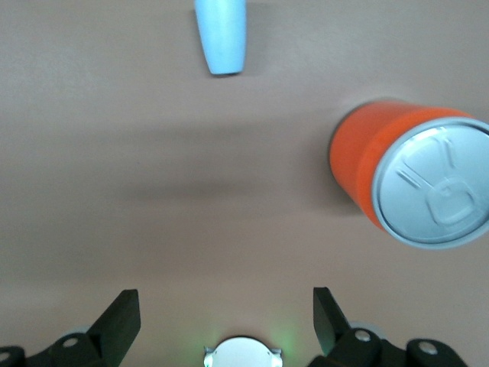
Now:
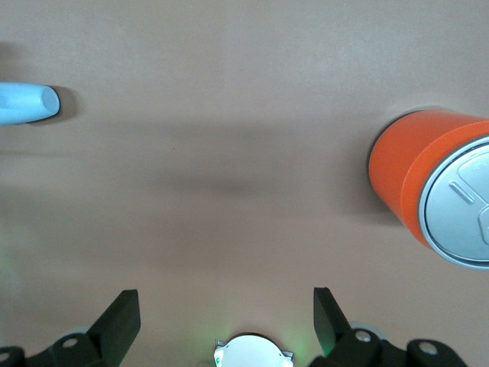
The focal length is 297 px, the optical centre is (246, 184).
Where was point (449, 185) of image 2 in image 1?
[397, 172]
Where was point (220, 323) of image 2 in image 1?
[206, 329]
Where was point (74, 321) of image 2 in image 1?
hidden
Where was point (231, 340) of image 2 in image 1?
[219, 345]
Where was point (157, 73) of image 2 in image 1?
[112, 88]
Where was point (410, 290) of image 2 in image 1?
[384, 274]
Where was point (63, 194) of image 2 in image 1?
[30, 220]
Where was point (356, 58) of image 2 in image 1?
[305, 58]
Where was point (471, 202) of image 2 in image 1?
[418, 187]
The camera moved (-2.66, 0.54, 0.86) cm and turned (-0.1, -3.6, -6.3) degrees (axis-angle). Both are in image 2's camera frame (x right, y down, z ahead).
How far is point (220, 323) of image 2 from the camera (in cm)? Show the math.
In image 1: (206, 329)
Lens distortion: small
With the camera's turn undone = (206, 329) rotated by (0.1, 3.6, 6.3) degrees = (209, 323)
Shift in x = 209 - 220 = -11 px
Pixels from centre = 209 - 246 = -37 px
Depth = (focal length * move right - pixels from centre * move ahead) / shift = (297 * (-2.66) - (-37) * 0.86) / (-11) = (-790.02 - (-31.82)) / (-11) = -758.2 / (-11) = 68.9 cm
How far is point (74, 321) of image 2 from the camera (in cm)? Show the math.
In image 1: hidden, so can't triangulate
Depth ≈ 76.0 cm
